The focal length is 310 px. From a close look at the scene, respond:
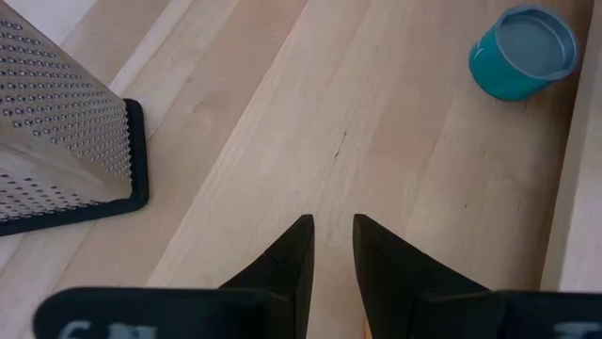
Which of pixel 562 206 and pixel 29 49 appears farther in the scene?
pixel 562 206

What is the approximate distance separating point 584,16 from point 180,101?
0.36 m

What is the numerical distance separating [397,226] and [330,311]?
73mm

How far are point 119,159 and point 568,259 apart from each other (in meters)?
0.27

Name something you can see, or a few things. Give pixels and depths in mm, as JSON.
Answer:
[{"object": "grater", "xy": [61, 141], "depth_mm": 131}]

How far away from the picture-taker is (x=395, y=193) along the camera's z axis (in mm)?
219

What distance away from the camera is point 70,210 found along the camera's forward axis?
18.2 cm

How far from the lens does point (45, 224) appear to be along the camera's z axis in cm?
18.4

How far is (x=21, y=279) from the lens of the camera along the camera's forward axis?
0.596 feet

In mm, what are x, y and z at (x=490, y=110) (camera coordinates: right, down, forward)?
(151, -50, 244)

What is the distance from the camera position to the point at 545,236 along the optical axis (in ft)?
0.73

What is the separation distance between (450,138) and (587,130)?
3.19 inches

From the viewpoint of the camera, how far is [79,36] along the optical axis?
0.22 m

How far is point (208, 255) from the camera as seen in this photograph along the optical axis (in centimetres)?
19.6

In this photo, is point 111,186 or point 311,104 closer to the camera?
point 111,186

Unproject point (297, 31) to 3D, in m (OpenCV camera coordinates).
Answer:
(-0.005, -0.113, 0.243)

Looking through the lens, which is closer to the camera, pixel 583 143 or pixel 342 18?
pixel 583 143

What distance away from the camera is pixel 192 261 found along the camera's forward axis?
194 millimetres
